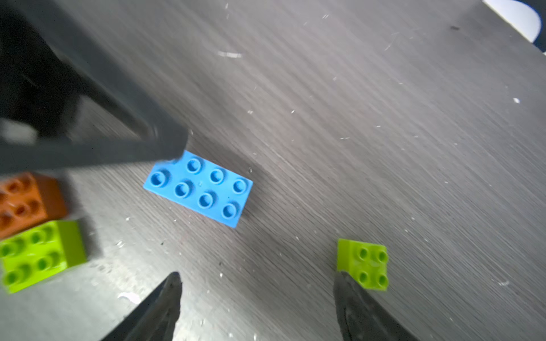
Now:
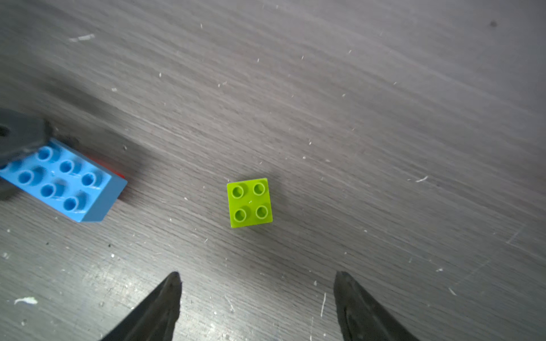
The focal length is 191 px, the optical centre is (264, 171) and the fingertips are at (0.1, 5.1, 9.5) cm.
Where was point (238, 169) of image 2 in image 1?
[349, 225]
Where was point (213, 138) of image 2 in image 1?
[329, 186]
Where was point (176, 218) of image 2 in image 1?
[286, 255]
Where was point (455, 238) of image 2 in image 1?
out of view
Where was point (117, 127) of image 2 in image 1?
[247, 149]
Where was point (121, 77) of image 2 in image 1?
[258, 103]
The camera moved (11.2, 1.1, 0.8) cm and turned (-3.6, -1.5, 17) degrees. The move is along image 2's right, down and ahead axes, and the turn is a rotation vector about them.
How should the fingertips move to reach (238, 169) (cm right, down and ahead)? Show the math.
In image 1: (349, 225)
Lens distortion: small
Without the rotation = (349, 225) rotated by (3.6, 1.5, -17) degrees = (364, 185)
Parallax in x = 364 - 238 = 126 px
Pixels from centre = 364 - 264 = 100 px
Depth = (focal length * move right - pixels from centre * move ahead) / parallax = (191 * 11.2 - 100 * 0.8) / 126 = (2139.2 - 80) / 126 = 2059.2 / 126 = 16.3 cm
Right of the camera = (x - centre x) * depth / focal length = (238 - 264) * 16.3 / 191 = -2.2 cm
Down from the camera = (y - centre y) * depth / focal length = (169 - 171) * 16.3 / 191 = -0.2 cm
Offset = (right, down, depth) - fingertips = (-2.2, -0.2, 16.3) - (0.1, 5.1, 9.5) = (-2.3, -5.3, 6.8) cm
If I closed now, would that point be between the fingertips? no
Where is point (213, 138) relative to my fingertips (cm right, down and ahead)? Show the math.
In image 1: (329, 186)
Lens distortion: small
Without the rotation = (329, 186) rotated by (3.6, 1.5, -17) degrees = (334, 154)
Parallax in x = 334 - 213 = 121 px
Pixels from centre = 334 - 264 = 70 px
Depth = (focal length * move right - pixels from centre * move ahead) / parallax = (191 * 11.2 - 70 * 0.8) / 121 = (2139.2 - 56) / 121 = 2083.2 / 121 = 17.2 cm
Right of the camera ~ -4.7 cm
Down from the camera ~ -2.8 cm
Offset = (right, down, depth) - fingertips = (-4.7, -2.8, 17.2) - (0.1, 5.1, 9.5) = (-4.8, -7.9, 7.7) cm
If I closed now, would that point be between the fingertips? no
